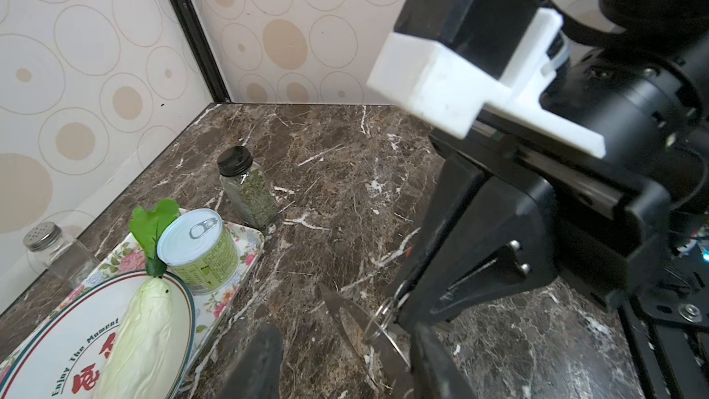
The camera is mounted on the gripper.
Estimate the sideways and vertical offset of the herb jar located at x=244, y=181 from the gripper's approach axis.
12.4 centimeters to the left, then 11.5 centimeters down
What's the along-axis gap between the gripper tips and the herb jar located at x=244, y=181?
28.3 centimeters
